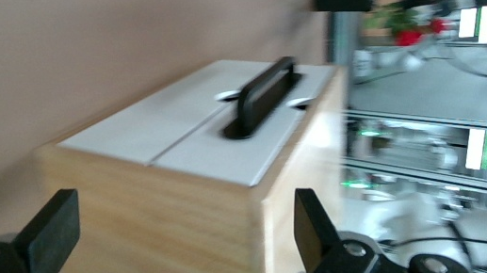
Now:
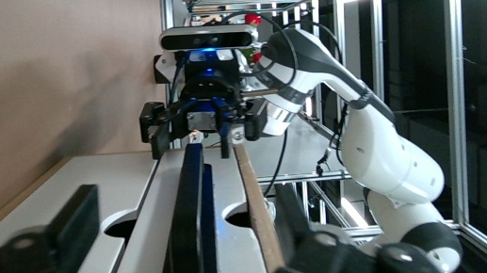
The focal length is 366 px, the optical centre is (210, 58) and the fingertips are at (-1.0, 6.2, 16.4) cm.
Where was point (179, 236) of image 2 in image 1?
[240, 100]
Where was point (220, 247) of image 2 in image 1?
[271, 115]
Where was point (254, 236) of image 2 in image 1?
[299, 114]
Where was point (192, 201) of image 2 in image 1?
[257, 83]
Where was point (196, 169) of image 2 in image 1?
[276, 70]
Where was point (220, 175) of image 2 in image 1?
[310, 82]
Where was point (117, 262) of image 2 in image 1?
[216, 112]
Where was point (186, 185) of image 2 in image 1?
[261, 76]
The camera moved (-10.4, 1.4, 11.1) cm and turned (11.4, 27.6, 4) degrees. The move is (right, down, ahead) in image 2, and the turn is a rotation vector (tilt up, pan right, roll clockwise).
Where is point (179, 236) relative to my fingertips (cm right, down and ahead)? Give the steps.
Match in image 1: (240, 100)
Lens distortion: small
Corrected for the turn = (240, 100) rotated by (-11.4, -27.6, -4) degrees = (58, 189)
Shift in x = 58 - 179 = -121 px
Pixels from centre = 58 - 210 = -152 px
Depth = (focal length * move right - pixels from centre * move ahead) / shift = (366 * (-10.4) - (-152) * 11.1) / (-121) = (-3806.4 - (-1687.2)) / (-121) = -2119.2 / (-121) = 17.5 cm
Right of the camera = (x - centre x) * depth / focal length = (179 - 210) * 17.5 / 366 = -1.5 cm
Down from the camera = (y - centre y) * depth / focal length = (236 - 58) * 17.5 / 366 = 8.5 cm
Offset = (right, down, depth) - fingertips = (-1.5, 8.5, 17.5) - (-1.0, 6.2, 16.4) = (-0.5, 2.3, 1.1) cm
Between the fingers? no
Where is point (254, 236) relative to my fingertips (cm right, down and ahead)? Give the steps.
Match in image 1: (299, 114)
Lens distortion: small
Corrected for the turn = (299, 114) rotated by (-11.4, -27.6, -4) degrees = (125, 193)
Shift in x = 125 - 254 = -129 px
Pixels from centre = 125 - 210 = -85 px
Depth = (focal length * move right - pixels from centre * move ahead) / shift = (366 * (-10.4) - (-85) * 11.1) / (-129) = (-3806.4 - (-943.5)) / (-129) = -2862.9 / (-129) = 22.2 cm
Right of the camera = (x - centre x) * depth / focal length = (254 - 210) * 22.2 / 366 = 2.7 cm
Down from the camera = (y - centre y) * depth / focal length = (236 - 58) * 22.2 / 366 = 10.8 cm
Offset = (right, down, depth) - fingertips = (2.7, 10.8, 22.2) - (-1.0, 6.2, 16.4) = (3.7, 4.6, 5.8) cm
Between the fingers? no
